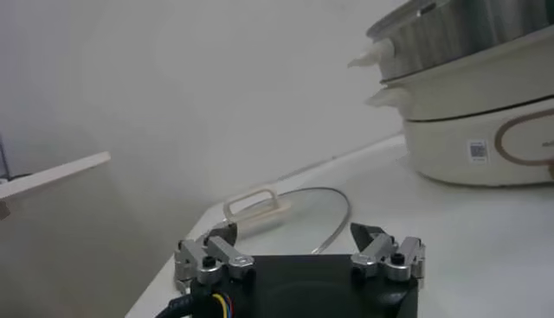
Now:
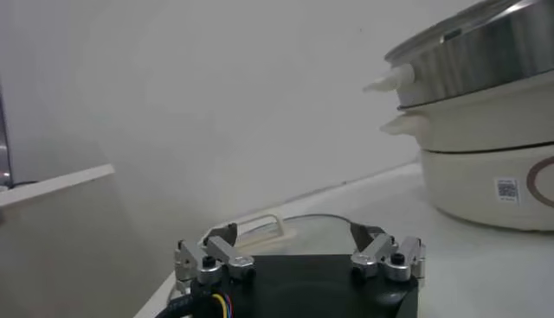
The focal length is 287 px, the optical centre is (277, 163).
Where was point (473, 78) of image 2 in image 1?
[447, 49]
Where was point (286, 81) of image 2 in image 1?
[273, 60]
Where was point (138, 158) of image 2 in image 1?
[131, 145]
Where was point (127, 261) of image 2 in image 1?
[129, 245]
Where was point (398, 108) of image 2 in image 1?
[381, 82]
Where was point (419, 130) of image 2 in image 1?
[400, 101]
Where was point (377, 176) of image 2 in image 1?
[366, 149]
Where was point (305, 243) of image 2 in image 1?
[299, 214]
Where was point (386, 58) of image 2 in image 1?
[367, 34]
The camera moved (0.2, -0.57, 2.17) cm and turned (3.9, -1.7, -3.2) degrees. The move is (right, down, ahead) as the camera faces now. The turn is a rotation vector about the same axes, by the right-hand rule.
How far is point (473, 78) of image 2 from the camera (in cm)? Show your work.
In image 1: (447, 49)
Lens distortion: small
Without the rotation = (447, 49) rotated by (-3.9, 1.7, 3.2) degrees = (460, 79)
Parallax in x = 460 − 473 = -13 px
Pixels from centre = 460 − 277 = 183 px
Depth = (focal length × move right − pixels from centre × move ahead) ÷ parallax = (287 × 0.2 − 183 × 2.17) ÷ (-13) = (57.4 − 397.11) ÷ (-13) = -339.71 ÷ (-13) = 26.1 cm
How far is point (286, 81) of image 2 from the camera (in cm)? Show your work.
In image 1: (273, 60)
Lens distortion: small
Without the rotation = (273, 60) rotated by (-3.9, 1.7, 3.2) degrees = (287, 82)
Parallax in x = 287 − 286 = 1 px, too small to triangulate
Estimated depth ≈ 66.3 cm
